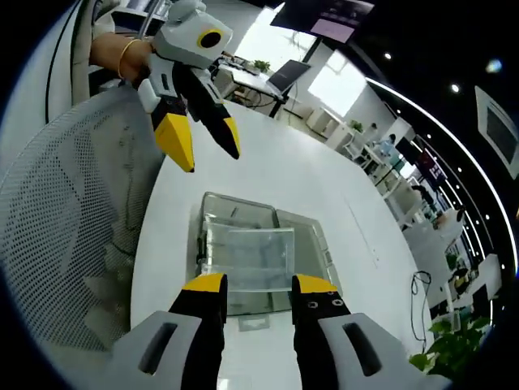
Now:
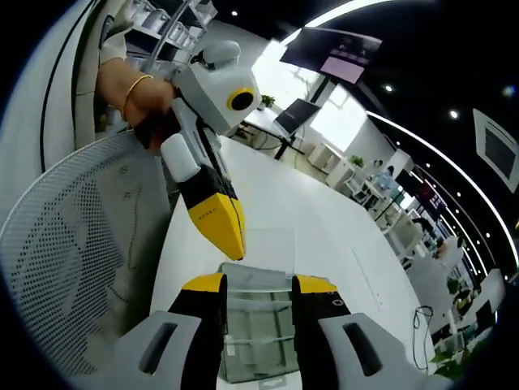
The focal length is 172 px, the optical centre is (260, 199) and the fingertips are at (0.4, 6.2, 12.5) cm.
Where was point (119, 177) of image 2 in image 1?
[113, 128]
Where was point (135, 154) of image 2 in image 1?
[125, 106]
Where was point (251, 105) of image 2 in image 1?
[219, 43]
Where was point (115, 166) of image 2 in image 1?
[109, 119]
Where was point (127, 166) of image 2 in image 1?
[120, 119]
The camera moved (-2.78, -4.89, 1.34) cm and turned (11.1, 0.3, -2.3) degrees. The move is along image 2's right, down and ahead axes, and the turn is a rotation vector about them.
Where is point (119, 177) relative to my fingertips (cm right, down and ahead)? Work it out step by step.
Same point in image 1: (113, 128)
Lens distortion: too large to triangulate
Estimated depth ≈ 15.5 cm
Right of the camera ≈ -16.9 cm
Down from the camera ≈ -2.6 cm
From the fingertips = (right, down, depth) − fingertips = (-16.9, -2.6, 15.5) − (0.4, 6.2, 12.5) = (-17.3, -8.8, 3.0) cm
Would the fingertips close on that exact spot? no
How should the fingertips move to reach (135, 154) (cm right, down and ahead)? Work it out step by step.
Same point in image 1: (125, 106)
Lens distortion: too large to triangulate
Estimated depth ≈ 17.4 cm
Right of the camera ≈ -16.2 cm
Down from the camera ≈ -5.7 cm
From the fingertips = (right, down, depth) − fingertips = (-16.2, -5.7, 17.4) − (0.4, 6.2, 12.5) = (-16.6, -11.9, 4.9) cm
Would the fingertips close on that exact spot? no
